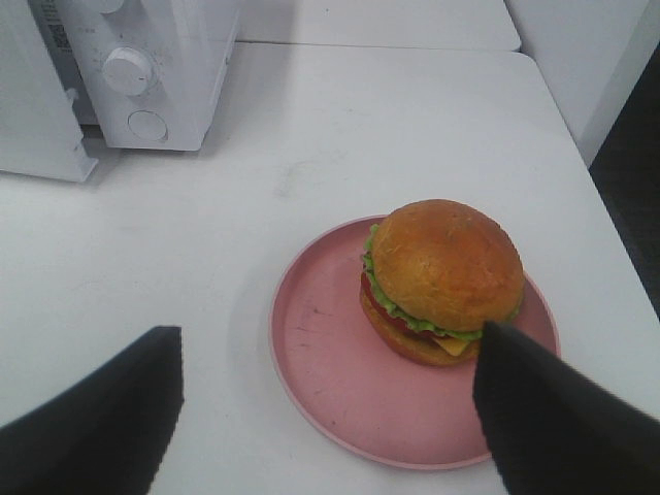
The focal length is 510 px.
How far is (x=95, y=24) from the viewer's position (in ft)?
1.38

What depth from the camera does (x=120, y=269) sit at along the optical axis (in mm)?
437

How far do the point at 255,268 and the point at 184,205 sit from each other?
0.10 metres

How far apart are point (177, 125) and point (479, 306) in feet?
1.08

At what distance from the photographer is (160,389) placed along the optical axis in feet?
0.34

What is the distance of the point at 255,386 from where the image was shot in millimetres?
369

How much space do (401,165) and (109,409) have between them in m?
0.48

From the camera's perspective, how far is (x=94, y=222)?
18.63 inches

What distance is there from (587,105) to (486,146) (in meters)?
0.12

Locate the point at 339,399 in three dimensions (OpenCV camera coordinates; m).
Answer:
(0.007, 0.120, 0.360)

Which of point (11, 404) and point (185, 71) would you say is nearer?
point (11, 404)

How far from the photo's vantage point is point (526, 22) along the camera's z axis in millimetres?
718

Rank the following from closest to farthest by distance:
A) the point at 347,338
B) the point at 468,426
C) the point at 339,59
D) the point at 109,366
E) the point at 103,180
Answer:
1. the point at 109,366
2. the point at 468,426
3. the point at 347,338
4. the point at 103,180
5. the point at 339,59

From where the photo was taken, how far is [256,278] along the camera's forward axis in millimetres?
434

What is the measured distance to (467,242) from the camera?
32.5cm

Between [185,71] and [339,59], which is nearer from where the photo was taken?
[185,71]

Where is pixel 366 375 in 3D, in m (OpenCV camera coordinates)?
(0.026, 0.107, 0.373)

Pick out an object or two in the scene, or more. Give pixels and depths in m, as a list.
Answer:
- burger (444,279): 0.318 m
- pink plate (330,350): 0.386 m
